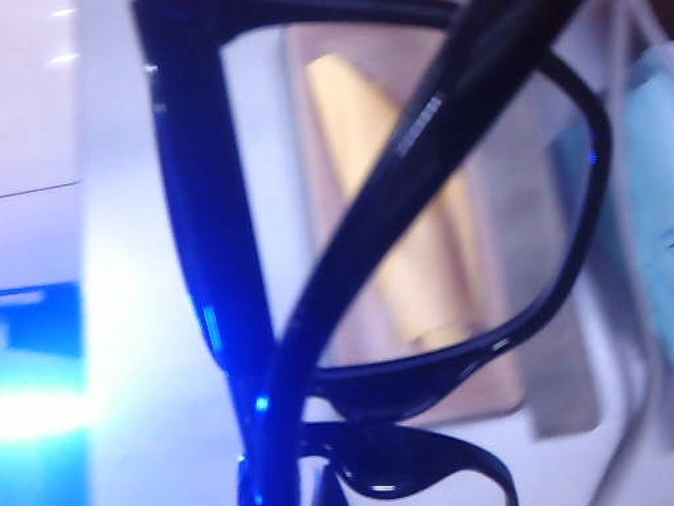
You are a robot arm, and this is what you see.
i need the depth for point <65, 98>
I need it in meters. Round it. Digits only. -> 1.09
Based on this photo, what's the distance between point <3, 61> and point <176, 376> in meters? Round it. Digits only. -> 1.12
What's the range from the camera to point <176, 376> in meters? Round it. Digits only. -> 0.23
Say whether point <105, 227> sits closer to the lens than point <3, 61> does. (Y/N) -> Y
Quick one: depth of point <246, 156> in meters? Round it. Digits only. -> 0.24
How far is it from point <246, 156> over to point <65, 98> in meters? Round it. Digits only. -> 0.99
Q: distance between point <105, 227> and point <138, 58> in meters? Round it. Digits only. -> 0.07
